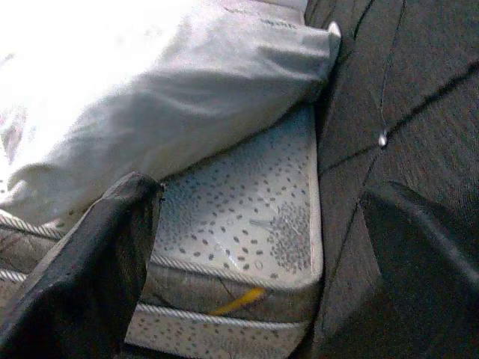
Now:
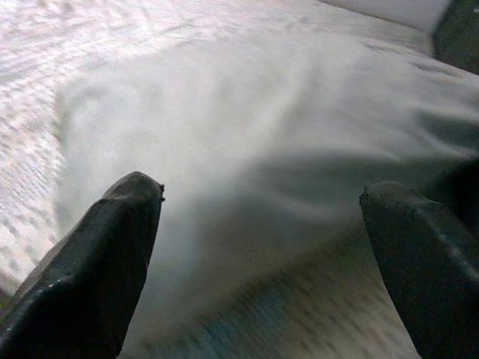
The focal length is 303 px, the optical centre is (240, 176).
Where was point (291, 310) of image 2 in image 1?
[200, 197]
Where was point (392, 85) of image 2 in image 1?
[243, 32]
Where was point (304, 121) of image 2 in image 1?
[179, 54]
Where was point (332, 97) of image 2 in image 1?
[199, 40]
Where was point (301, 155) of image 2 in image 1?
[178, 73]
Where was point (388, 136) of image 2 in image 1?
[242, 63]
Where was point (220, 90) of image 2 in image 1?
[115, 40]
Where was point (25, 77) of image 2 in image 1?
out of view
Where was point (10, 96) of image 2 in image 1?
out of view
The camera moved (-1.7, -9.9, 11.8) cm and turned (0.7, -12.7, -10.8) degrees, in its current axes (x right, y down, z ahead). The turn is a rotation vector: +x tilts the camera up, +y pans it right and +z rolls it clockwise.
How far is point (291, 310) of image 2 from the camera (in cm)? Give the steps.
In image 1: (200, 197)
Lens distortion: small
Without the rotation = (200, 197) rotated by (-0.7, 12.7, 10.8) degrees = (263, 199)
Shift in y = 199 - 310 = -111 px
Pixels from centre = 199 - 176 = 23 px
Depth = (focal length · move down - pixels from centre · move ahead) / shift = (303 · (-9.9) - 23 · 11.8) / (-111) = (-2999.7 - 271.4) / (-111) = -3271.1 / (-111) = 29.5 cm
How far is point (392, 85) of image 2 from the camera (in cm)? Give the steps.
In image 1: (243, 32)
Lens distortion: small
Without the rotation = (243, 32) rotated by (-0.7, 12.7, 10.8) degrees = (339, 41)
Shift in x = 339 - 392 = -53 px
Pixels from centre = 339 - 240 = 99 px
Depth = (focal length · move right - pixels from centre · move ahead) / shift = (303 · (-1.7) - 99 · 11.8) / (-53) = (-515.1 - 1168.2) / (-53) = -1683.3 / (-53) = 31.8 cm
